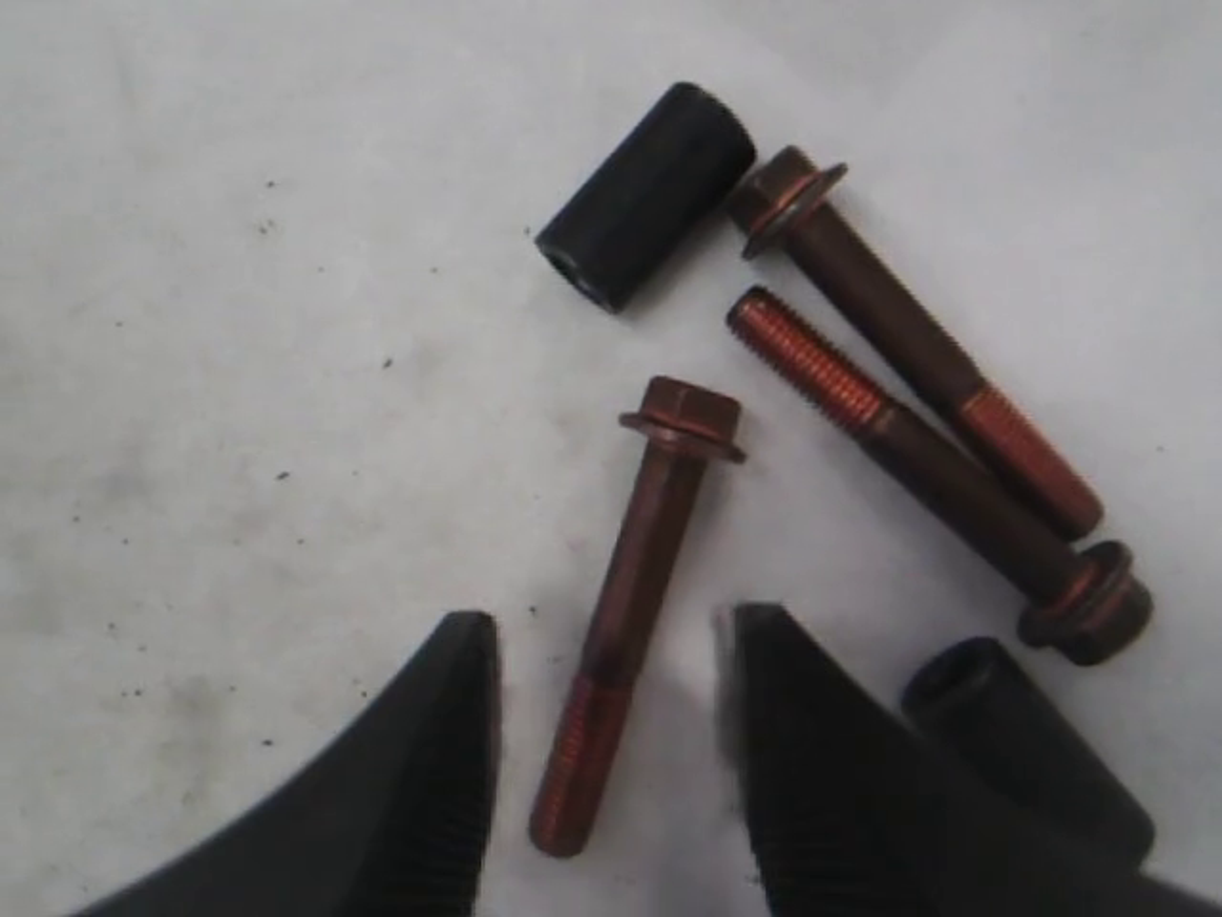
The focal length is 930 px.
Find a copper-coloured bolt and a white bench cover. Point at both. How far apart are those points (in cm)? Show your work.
Copper-coloured bolt: pixel (640, 554), depth ≈ 14.3 cm
White bench cover: pixel (230, 287), depth ≈ 15.7 cm
Offset across the image ≈ 8.0 cm
Depth offset = 15.7 - 14.3 = 1.4 cm
Straight-line distance = √(offset across the image² + depth offset²) = √(8.0² + 1.4²) = 8.1 cm
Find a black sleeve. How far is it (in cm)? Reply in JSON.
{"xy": [1032, 747], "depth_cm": 13.3}
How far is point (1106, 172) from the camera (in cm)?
15.5
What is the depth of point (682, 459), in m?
0.143
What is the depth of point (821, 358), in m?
0.146
